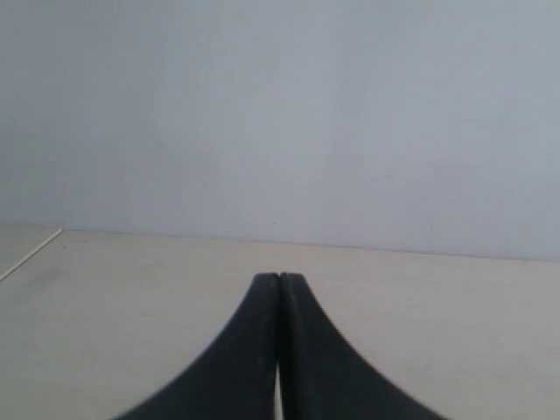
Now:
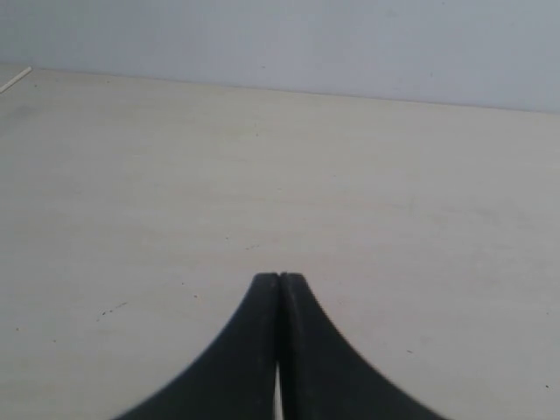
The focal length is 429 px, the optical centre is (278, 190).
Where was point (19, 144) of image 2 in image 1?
[44, 309]
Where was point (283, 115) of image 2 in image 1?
[293, 269]
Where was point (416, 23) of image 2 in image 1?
[410, 184]
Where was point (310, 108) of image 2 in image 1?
[318, 261]
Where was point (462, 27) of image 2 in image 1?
[453, 187]
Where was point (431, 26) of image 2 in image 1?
[425, 187]
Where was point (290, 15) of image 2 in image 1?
[297, 180]
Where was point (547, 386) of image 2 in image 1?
out of view
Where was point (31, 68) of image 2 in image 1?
[61, 231]
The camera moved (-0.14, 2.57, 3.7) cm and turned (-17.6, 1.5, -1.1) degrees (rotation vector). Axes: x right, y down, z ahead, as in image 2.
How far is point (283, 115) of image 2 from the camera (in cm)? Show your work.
In image 1: (293, 269)
Lens distortion: small
Without the rotation = (293, 269) rotated by (17.6, -1.5, 1.1) degrees = (281, 136)
Parallax in y = 136 - 115 = 21 px
Pixels from centre = 136 - 190 = -54 px
Depth = (focal length × move down - pixels from centre × move ahead) / parallax = (429 × 2.57 - (-54) × 3.7) / 21 = (1102.53 - (-199.8)) / 21 = 1302.33 / 21 = 62.0 cm
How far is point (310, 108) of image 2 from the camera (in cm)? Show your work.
In image 1: (318, 261)
Lens distortion: small
Without the rotation = (318, 261) rotated by (17.6, -1.5, 1.1) degrees = (306, 129)
Parallax in y = 129 - 108 = 21 px
Pixels from centre = 129 - 190 = -61 px
Depth = (focal length × move down - pixels from centre × move ahead) / parallax = (429 × 2.57 - (-61) × 3.7) / 21 = (1102.53 - (-225.7)) / 21 = 1328.23 / 21 = 63.2 cm
